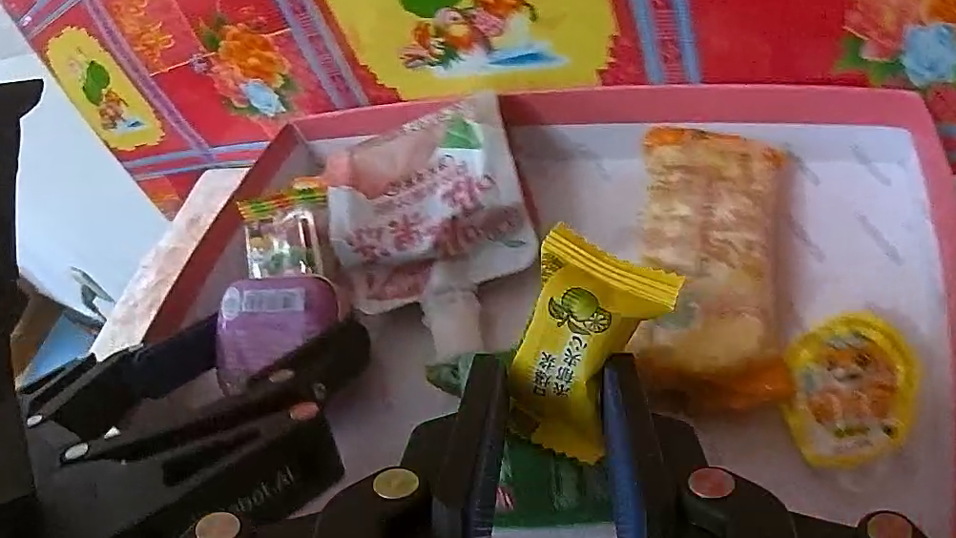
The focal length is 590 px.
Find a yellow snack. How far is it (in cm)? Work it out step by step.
Position in the image: (595, 297)
Edge pixels: (534, 441), (615, 257)
Size in pixels = sqrt((615 - 534)^2 + (441 - 257)^2) = 201 px
True size: about 4.3 cm
Distance = focal length * true size / size in pixels = 590 * 4.3 / 201 = 12.6 cm
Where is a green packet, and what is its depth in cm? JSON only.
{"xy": [543, 490], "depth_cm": 11.6}
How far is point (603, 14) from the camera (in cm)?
18.6
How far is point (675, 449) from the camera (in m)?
0.09
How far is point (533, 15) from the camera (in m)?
0.19
